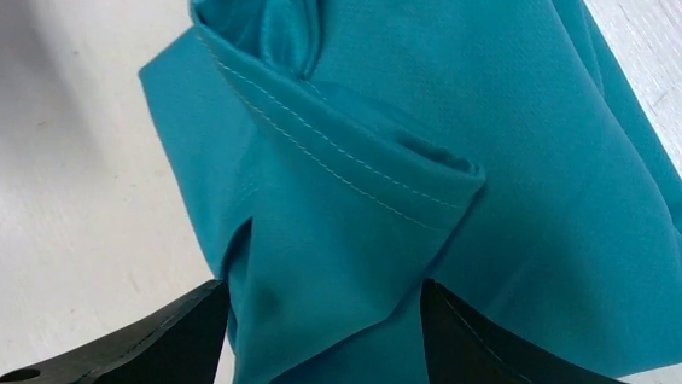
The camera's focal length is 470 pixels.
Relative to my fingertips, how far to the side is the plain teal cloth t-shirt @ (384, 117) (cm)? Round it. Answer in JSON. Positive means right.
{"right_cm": 2}
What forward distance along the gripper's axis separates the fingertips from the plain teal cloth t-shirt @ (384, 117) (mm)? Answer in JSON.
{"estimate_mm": 43}
